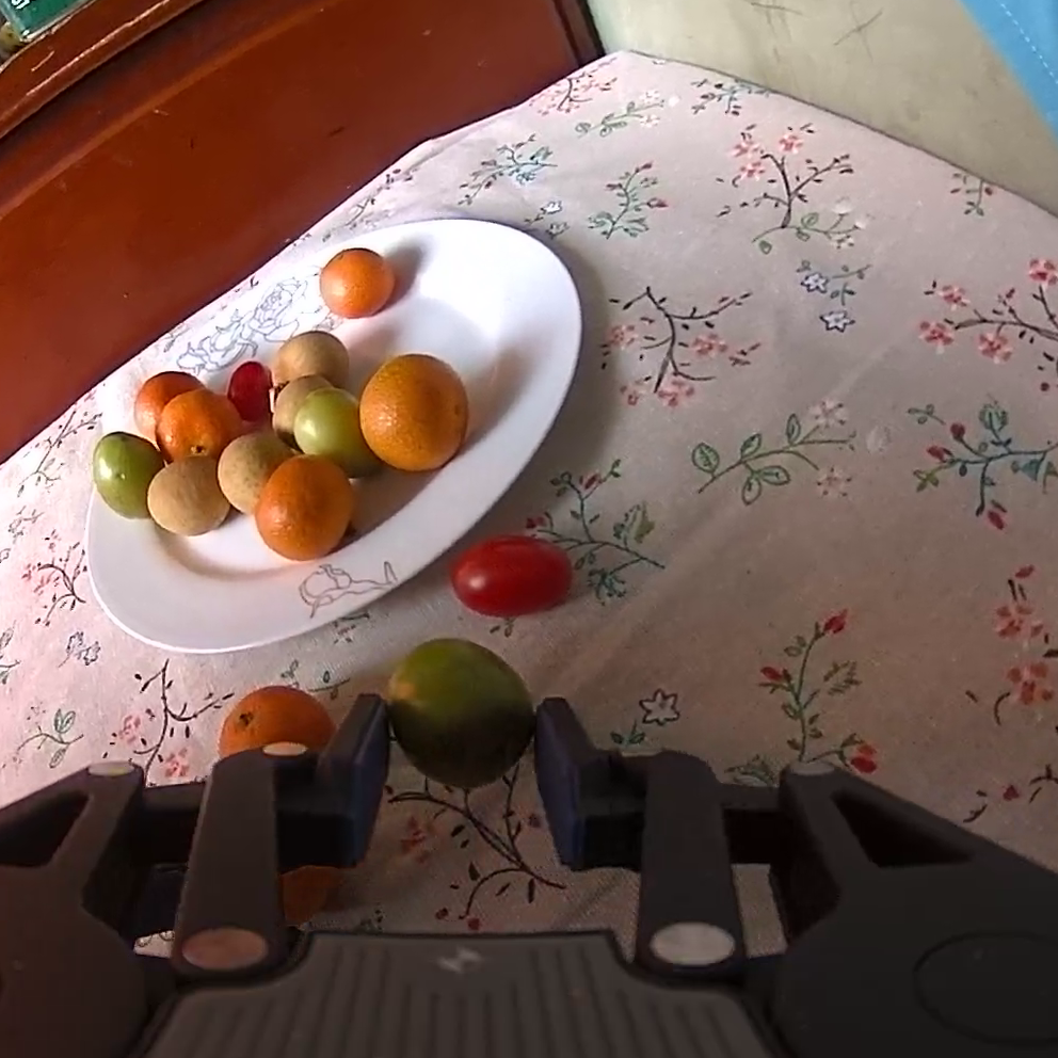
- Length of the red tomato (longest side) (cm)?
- ~3.1 cm
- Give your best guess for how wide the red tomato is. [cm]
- ~2.0 cm
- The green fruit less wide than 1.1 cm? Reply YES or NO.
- NO
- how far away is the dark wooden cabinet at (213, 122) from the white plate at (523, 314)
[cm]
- ~20.6 cm
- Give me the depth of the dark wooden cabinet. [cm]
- ~34.1 cm
